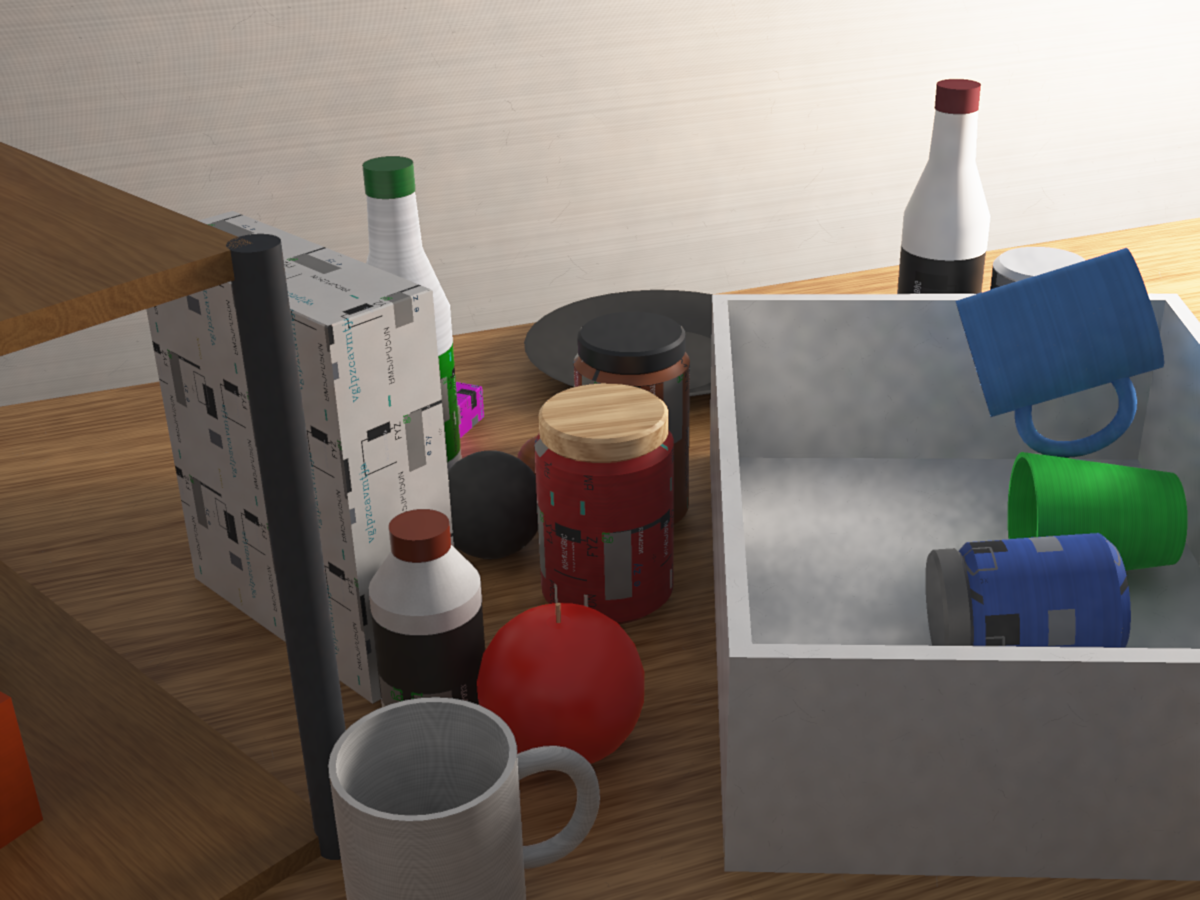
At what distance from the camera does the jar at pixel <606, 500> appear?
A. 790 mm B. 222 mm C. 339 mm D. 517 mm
A. 790 mm
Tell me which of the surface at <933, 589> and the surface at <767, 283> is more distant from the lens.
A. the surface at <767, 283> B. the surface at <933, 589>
A. the surface at <767, 283>
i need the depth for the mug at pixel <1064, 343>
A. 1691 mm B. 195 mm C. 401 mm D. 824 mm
D. 824 mm
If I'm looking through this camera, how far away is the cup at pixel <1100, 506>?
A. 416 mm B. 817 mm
B. 817 mm
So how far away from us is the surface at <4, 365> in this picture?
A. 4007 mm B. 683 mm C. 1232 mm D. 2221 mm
C. 1232 mm
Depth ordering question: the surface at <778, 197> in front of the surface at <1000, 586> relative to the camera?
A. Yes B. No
B. No
